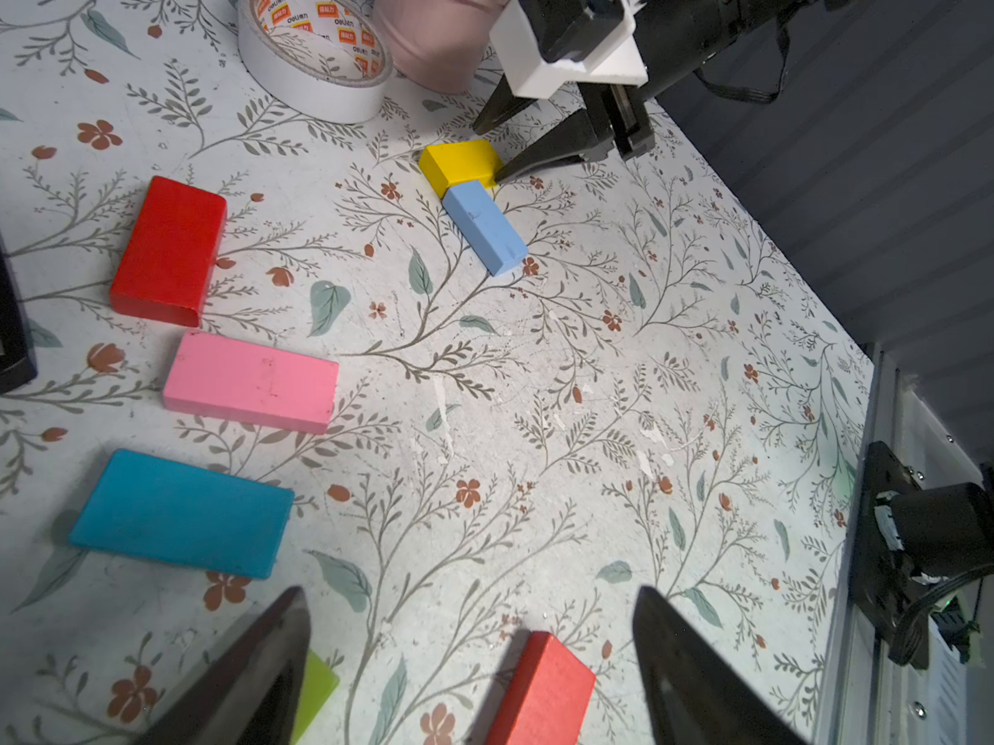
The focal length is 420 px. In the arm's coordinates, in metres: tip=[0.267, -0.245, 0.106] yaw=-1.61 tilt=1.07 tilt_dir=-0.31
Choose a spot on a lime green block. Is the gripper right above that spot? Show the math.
Lime green block: at (316, 686)
Where the gripper would land: (369, 620)
Gap right in the picture ≈ -0.019 m
Gap up in the picture ≈ -0.019 m
Picture right, in the arm's axes = (cos(yaw), sin(yaw)) = (cos(-1.61), sin(-1.61)) = (-0.039, -0.999)
Picture up, in the arm's axes = (-sin(yaw), cos(yaw)) = (0.999, -0.039)
Move = gap right · picture right + gap up · picture up = -0.019 · (-0.039, -0.999) + (-0.019) · (0.999, -0.039) = (-0.018, 0.020) m
Goal = tip + move = (0.267, -0.245) + (-0.018, 0.020) = (0.249, -0.225) m
Distance to move = √((-0.018)² + 0.020²) = 0.027 m
Lined up (within 0.02 m)? 0.027 ≥ 0.02, so no
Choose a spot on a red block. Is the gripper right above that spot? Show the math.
Red block: at (168, 251)
Where the gripper would land: (369, 620)
Gap right in the picture ≈ -0.106 m
Gap up in the picture ≈ 0.124 m
Picture right, in the arm's axes = (cos(yaw), sin(yaw)) = (cos(-1.61), sin(-1.61)) = (-0.039, -0.999)
Picture up, in the arm's axes = (-sin(yaw), cos(yaw)) = (0.999, -0.039)
Move = gap right · picture right + gap up · picture up = -0.106 · (-0.039, -0.999) + 0.124 · (0.999, -0.039) = (0.128, 0.101) m
Goal = tip + move = (0.267, -0.245) + (0.128, 0.101) = (0.395, -0.144) m
Distance to move = √(0.128² + 0.101²) = 0.163 m
Lined up (within 0.02 m)? 0.163 ≥ 0.02, so no
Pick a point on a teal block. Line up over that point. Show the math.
Teal block: at (179, 513)
Where the gripper would land: (369, 620)
Gap right in the picture ≈ -0.073 m
Gap up in the picture ≈ 0.028 m
Picture right, in the arm's axes = (cos(yaw), sin(yaw)) = (cos(-1.61), sin(-1.61)) = (-0.039, -0.999)
Picture up, in the arm's axes = (-sin(yaw), cos(yaw)) = (0.999, -0.039)
Move = gap right · picture right + gap up · picture up = -0.073 · (-0.039, -0.999) + 0.028 · (0.999, -0.039) = (0.031, 0.072) m
Goal = tip + move = (0.267, -0.245) + (0.031, 0.072) = (0.298, -0.173) m
Distance to move = √(0.031² + 0.072²) = 0.078 m
Already lined up (within 0.02 m)? 0.078 ≥ 0.02, so no
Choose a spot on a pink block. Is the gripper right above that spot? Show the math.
Pink block: at (251, 382)
Where the gripper would land: (369, 620)
Gap right in the picture ≈ -0.063 m
Gap up in the picture ≈ 0.078 m
Picture right, in the arm's axes = (cos(yaw), sin(yaw)) = (cos(-1.61), sin(-1.61)) = (-0.039, -0.999)
Picture up, in the arm's axes = (-sin(yaw), cos(yaw)) = (0.999, -0.039)
Move = gap right · picture right + gap up · picture up = -0.063 · (-0.039, -0.999) + 0.078 · (0.999, -0.039) = (0.080, 0.060) m
Goal = tip + move = (0.267, -0.245) + (0.080, 0.060) = (0.347, -0.185) m
Distance to move = √(0.080² + 0.060²) = 0.100 m
Lined up (within 0.02 m)? 0.100 ≥ 0.02, so no
